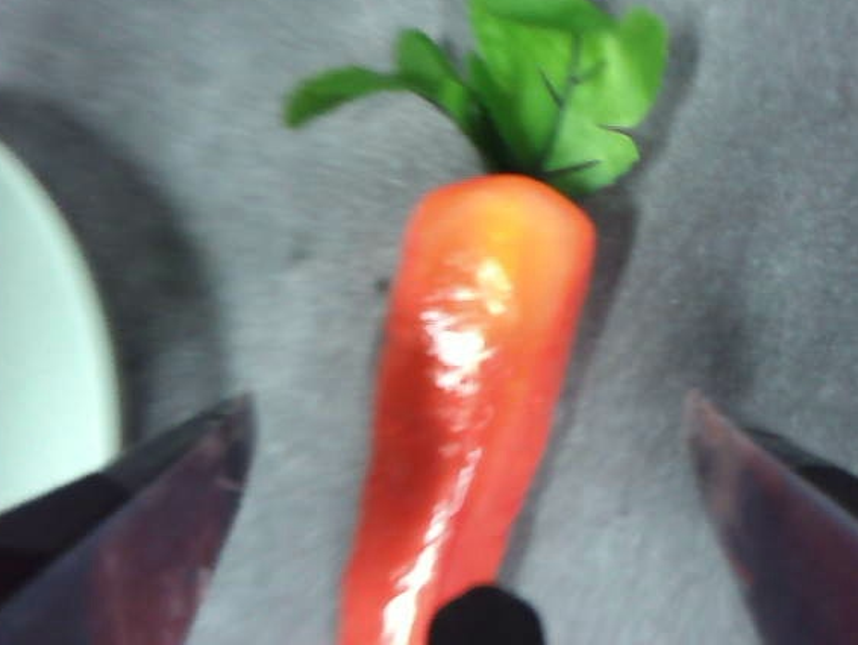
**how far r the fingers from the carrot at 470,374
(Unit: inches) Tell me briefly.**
approx 0.5 inches

